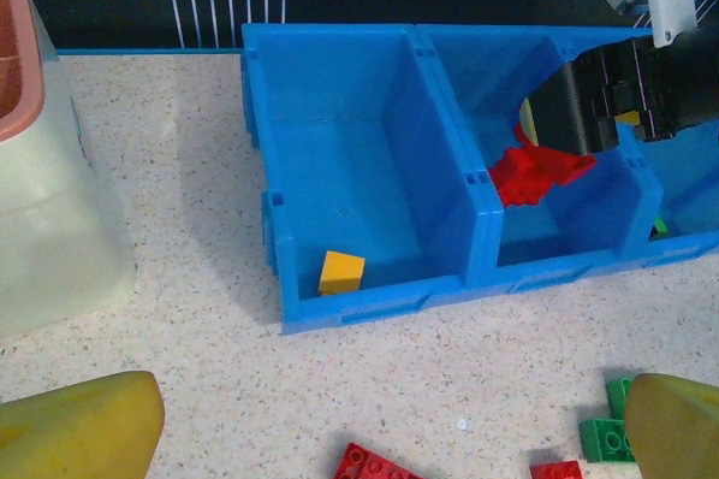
Need the left-right offset of the blue tray located at (385, 301) wrt the fingertips. Roughly is fine. Use a full sentence.
=> To line the gripper up with the blue tray located at (385, 301), it needs to move 5 mm left.
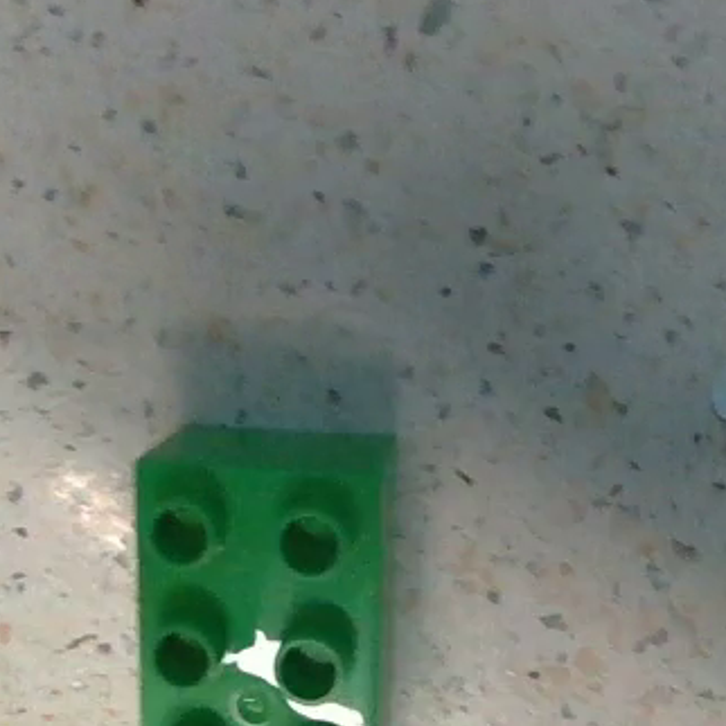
Need the left-right offset of the green lego located at (267, 641) wrt the fingertips. Roughly is fine. Use a full sentence.
=> To line the gripper up with the green lego located at (267, 641), it needs to move 10 mm left.
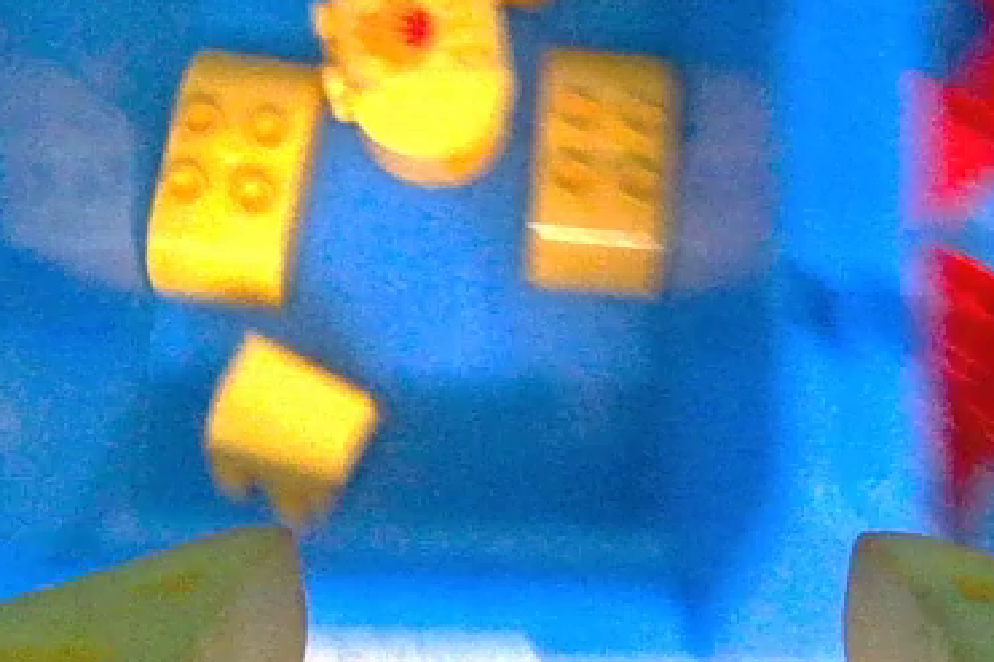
Need the left-right offset of the blue tray located at (826, 180) wrt the fingertips. Roughly is fine. Use a full sentence.
=> To line the gripper up with the blue tray located at (826, 180), it needs to move 40 mm right.
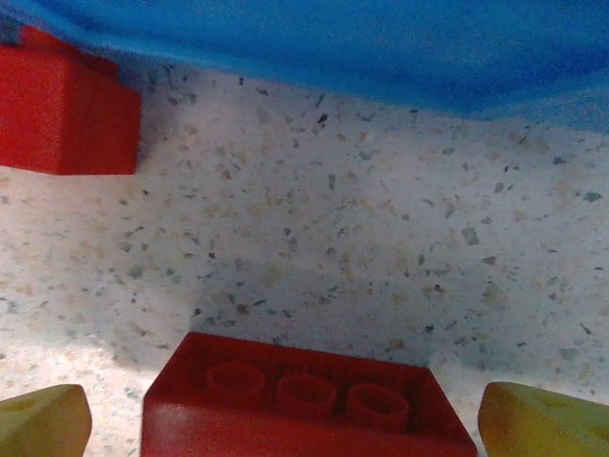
Need the left-right offset of the red brick located at (307, 416) wrt the fingertips. Roughly is fine. Use a full sentence.
=> To line the gripper up with the red brick located at (307, 416), it needs to move 5 mm right.
